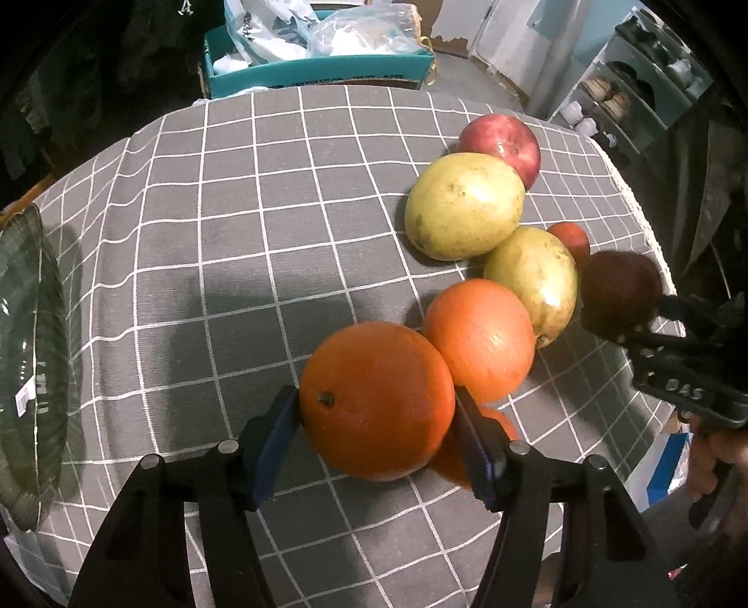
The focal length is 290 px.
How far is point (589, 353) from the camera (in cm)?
19.4
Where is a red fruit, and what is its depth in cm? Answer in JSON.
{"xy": [570, 233], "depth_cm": 18.5}
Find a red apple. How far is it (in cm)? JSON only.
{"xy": [499, 136], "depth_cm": 16.6}
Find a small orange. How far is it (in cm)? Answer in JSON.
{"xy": [448, 463], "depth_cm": 10.6}
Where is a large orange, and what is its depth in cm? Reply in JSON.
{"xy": [375, 389], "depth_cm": 9.2}
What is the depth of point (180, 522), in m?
0.052
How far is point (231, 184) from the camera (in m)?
0.164
